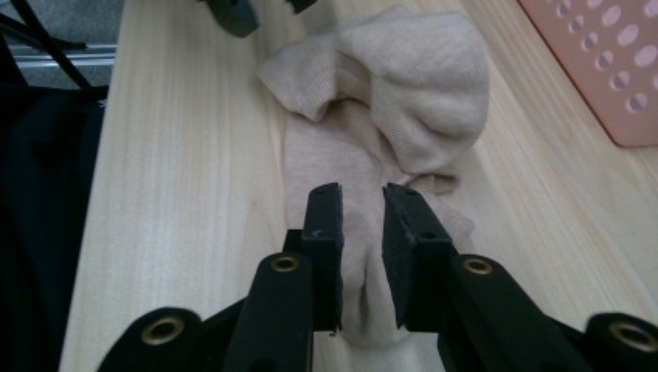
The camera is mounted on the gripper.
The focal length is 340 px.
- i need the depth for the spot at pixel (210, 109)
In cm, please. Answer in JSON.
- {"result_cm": 17.1}
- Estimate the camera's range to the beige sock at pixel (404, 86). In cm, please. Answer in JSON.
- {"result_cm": 12.9}
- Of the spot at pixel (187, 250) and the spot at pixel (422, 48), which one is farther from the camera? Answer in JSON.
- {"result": "spot at pixel (187, 250)"}
